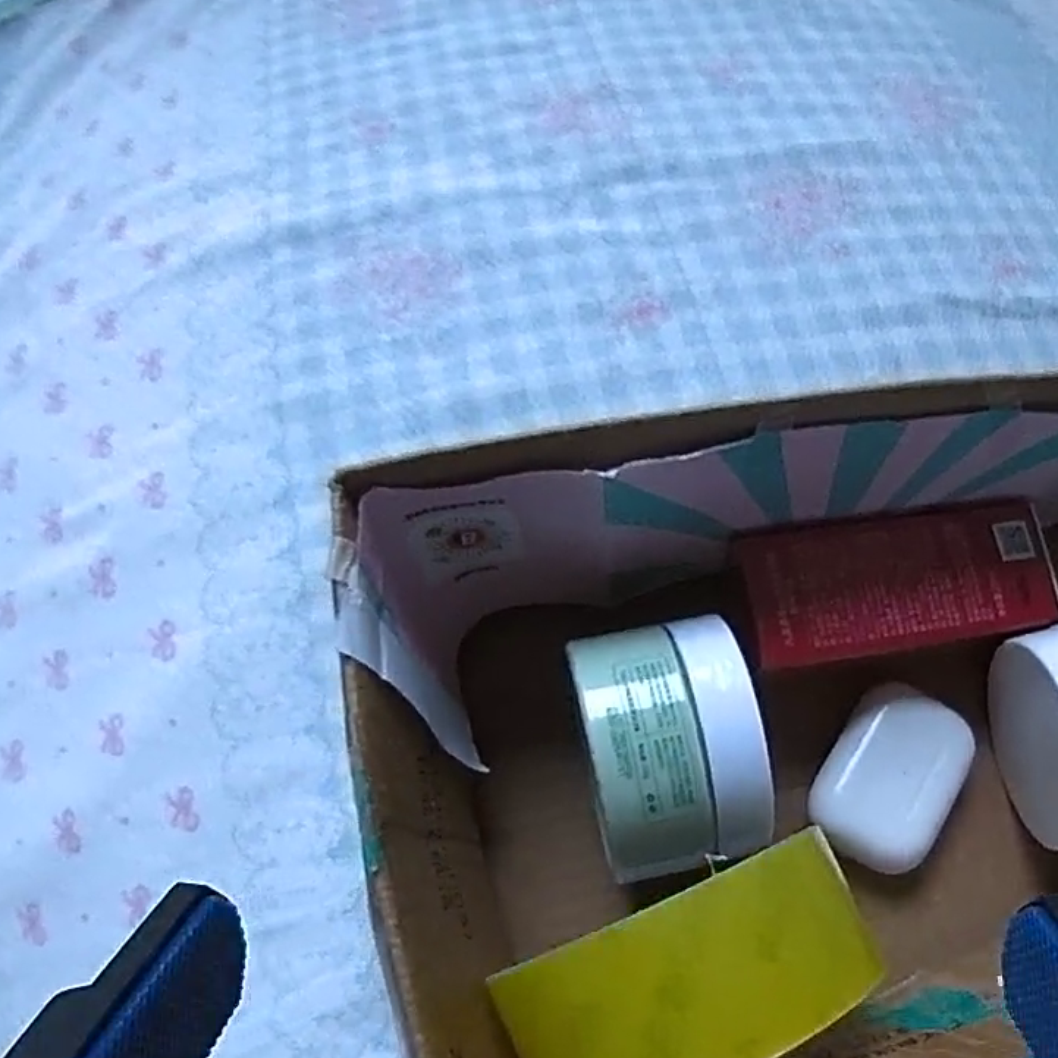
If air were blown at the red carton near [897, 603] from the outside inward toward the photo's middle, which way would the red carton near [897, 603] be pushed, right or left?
left

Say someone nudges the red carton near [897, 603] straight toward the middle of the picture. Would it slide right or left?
left

